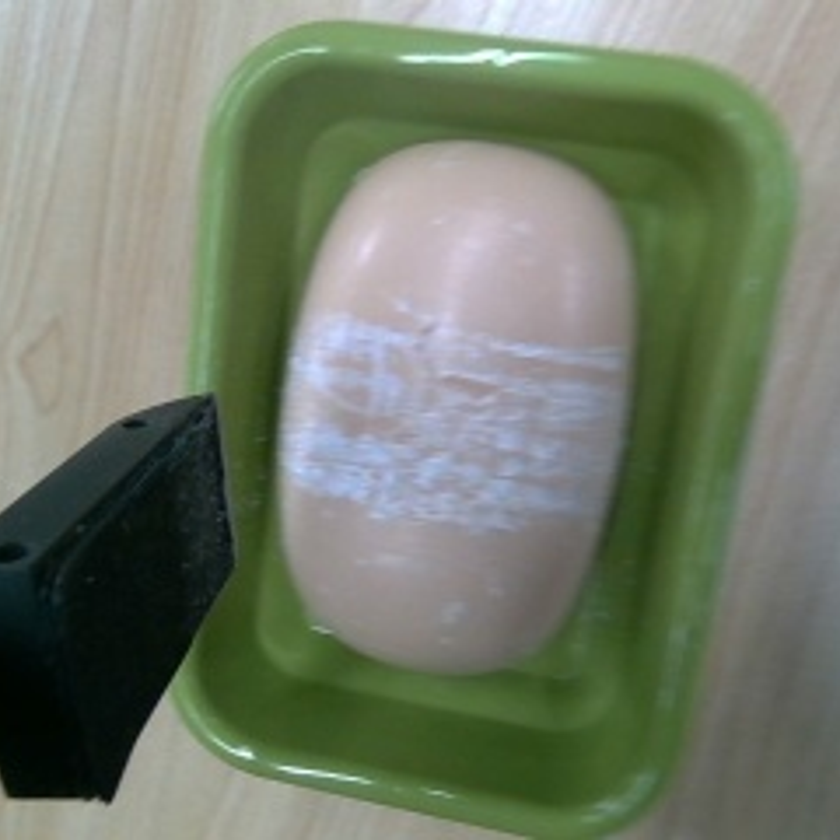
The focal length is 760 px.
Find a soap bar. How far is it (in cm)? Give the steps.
Pixel: (453, 400)
Endpoints: (418, 670), (493, 144)
Span in pixels = √((493 − 418)² + (670 − 144)²) = 531 px
Physical span ≈ 8.6 cm
Distance = focal length × physical span / span in pixels = 760 × 8.6 / 531 = 12.3 cm
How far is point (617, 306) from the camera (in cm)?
11.6
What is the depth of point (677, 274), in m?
0.134
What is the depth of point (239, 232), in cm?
12.3
